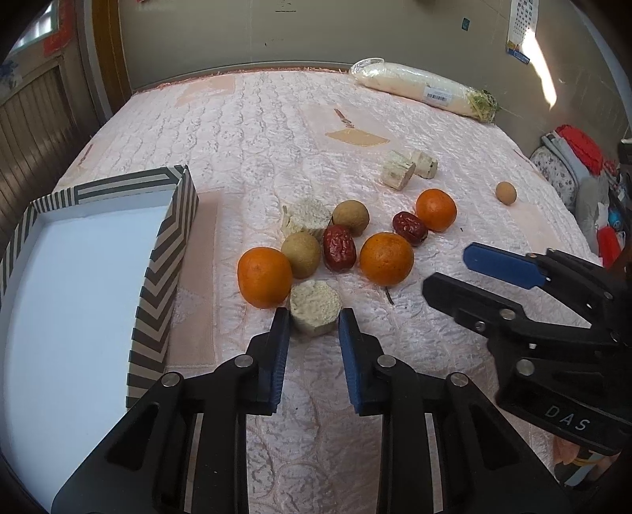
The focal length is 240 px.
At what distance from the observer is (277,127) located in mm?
248

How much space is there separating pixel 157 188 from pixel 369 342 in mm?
175

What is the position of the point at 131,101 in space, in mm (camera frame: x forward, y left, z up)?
(334, 395, 341)

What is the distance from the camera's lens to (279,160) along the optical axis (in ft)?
0.689

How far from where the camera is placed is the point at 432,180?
21.9 cm

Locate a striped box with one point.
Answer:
[79,277]

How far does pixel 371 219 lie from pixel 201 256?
12.4 centimetres

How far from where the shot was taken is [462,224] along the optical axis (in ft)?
0.617

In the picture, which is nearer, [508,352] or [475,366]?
[508,352]

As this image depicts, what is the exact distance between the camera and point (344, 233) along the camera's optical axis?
0.479 ft

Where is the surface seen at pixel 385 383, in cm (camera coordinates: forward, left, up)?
(7.2, -2.5, -4.2)

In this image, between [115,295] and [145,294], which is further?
[115,295]

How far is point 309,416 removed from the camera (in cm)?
10.3

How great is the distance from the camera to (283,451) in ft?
0.299

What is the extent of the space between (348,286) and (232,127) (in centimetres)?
22.6

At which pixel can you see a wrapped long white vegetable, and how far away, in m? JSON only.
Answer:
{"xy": [423, 90], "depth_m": 0.333}

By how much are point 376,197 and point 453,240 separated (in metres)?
0.074

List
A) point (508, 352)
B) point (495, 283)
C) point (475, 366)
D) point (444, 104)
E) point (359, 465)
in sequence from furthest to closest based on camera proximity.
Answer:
1. point (444, 104)
2. point (495, 283)
3. point (475, 366)
4. point (359, 465)
5. point (508, 352)

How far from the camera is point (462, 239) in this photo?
0.178 metres

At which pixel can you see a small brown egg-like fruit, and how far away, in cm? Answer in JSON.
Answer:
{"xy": [506, 193], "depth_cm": 20.8}
